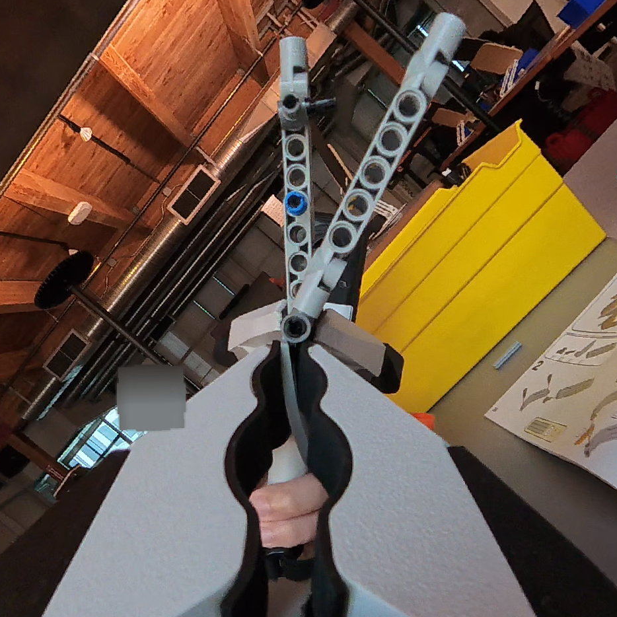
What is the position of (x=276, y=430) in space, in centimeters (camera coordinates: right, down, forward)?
(-0.8, 3.3, 13.3)

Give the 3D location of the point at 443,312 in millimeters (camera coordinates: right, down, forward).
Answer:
(100, 10, 402)

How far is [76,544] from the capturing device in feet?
0.234

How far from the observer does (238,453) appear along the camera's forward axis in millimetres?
93

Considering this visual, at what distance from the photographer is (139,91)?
495.9cm

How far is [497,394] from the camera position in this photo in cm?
34.0

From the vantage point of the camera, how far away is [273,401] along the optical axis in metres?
0.125

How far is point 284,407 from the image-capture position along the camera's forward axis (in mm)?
132

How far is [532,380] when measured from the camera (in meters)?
0.309

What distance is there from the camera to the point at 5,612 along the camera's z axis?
0.061 m

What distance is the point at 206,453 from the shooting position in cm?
9.0
